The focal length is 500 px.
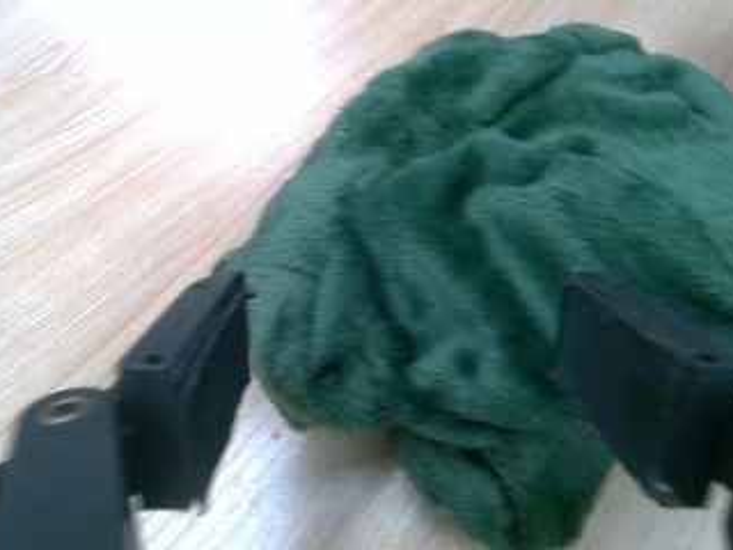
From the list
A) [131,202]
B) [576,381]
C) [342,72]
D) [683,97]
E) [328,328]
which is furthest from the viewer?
[342,72]

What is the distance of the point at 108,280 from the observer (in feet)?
0.584

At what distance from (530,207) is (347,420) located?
0.069 meters

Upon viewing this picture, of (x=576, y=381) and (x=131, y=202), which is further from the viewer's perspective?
(x=131, y=202)

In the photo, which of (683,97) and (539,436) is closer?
(539,436)

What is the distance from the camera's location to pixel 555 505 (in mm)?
116

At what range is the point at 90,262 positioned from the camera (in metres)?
0.182

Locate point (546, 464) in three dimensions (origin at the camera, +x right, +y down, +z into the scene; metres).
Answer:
(0.042, 0.044, 0.118)

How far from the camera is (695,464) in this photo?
6.7 cm

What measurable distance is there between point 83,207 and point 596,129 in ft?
0.610

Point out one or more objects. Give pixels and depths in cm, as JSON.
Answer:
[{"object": "cloth", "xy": [509, 264], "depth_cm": 12.2}]

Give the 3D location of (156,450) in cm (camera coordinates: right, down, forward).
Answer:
(-2.8, 2.4, 6.6)

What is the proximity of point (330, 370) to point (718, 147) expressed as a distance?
0.119 m

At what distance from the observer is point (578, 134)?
13.6 centimetres

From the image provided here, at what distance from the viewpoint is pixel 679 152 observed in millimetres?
132

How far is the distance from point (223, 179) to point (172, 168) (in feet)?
0.076

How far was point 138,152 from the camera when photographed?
207mm

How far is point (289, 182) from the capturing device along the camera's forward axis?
0.144 meters
